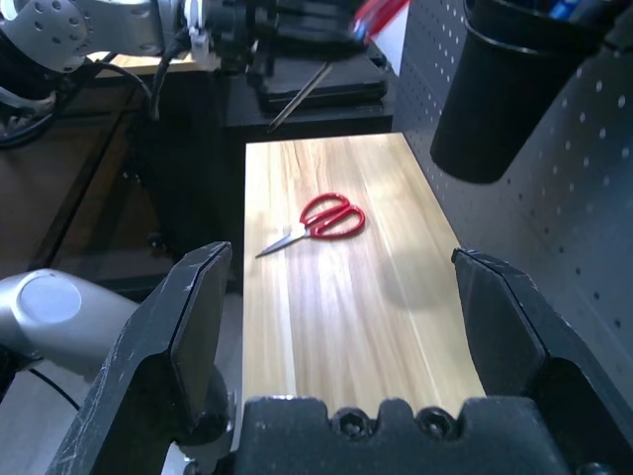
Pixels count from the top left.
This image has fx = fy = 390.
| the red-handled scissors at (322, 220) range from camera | 565 mm |
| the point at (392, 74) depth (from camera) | 1123 mm |
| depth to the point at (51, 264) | 1329 mm |
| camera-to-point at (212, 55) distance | 294 mm |
